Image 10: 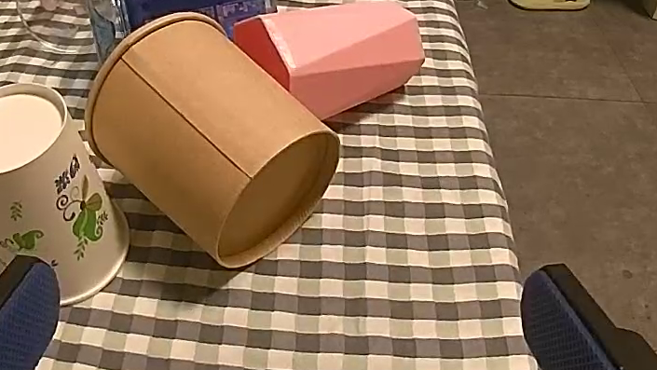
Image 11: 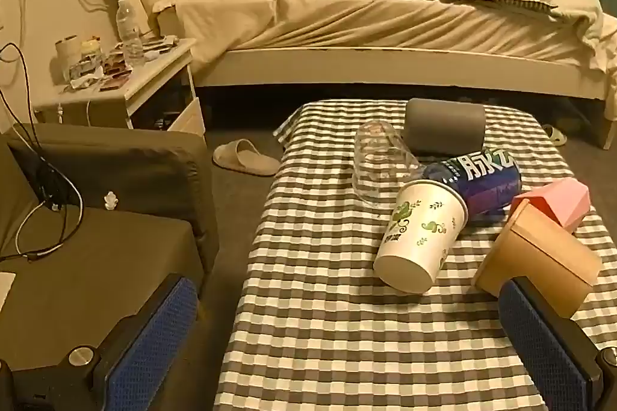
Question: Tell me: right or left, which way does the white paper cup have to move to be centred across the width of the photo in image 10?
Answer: right

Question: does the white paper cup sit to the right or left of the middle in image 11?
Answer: right

